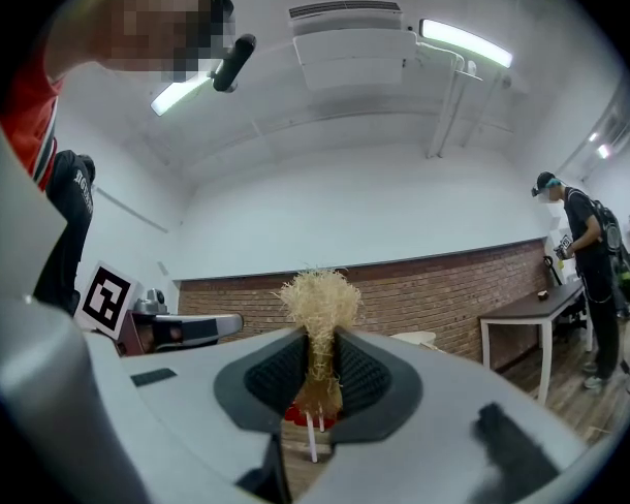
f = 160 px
Prompt: How do the scrubber near [321, 303] and the spot at pixel [422, 166] compare, which is closer to the camera? Return JSON.
Response: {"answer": "scrubber near [321, 303]"}

Prompt: What's the depth to the spot at pixel [255, 310] (meters)? Return JSON.
Response: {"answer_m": 1.61}

Prompt: Which of the spot at pixel [193, 170] and the spot at pixel [400, 144] is at the greater distance from the camera? Return JSON.
Response: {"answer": "spot at pixel [193, 170]"}

Prompt: Estimate the true distance between the spot at pixel [193, 170] and the scrubber near [321, 303]. I need it in meters. Return JSON.
Response: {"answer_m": 3.35}

Prompt: Does the spot at pixel [379, 308] sit beyond the 3 meters mark from the camera? Return JSON.
Response: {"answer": false}

Prompt: What depth would a depth sensor at the camera report for the spot at pixel [356, 122] (meters)? Return JSON.
Response: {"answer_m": 1.67}

Prompt: Depth estimate for the spot at pixel [226, 122], please. I need it in meters. Return JSON.
Response: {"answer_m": 1.58}

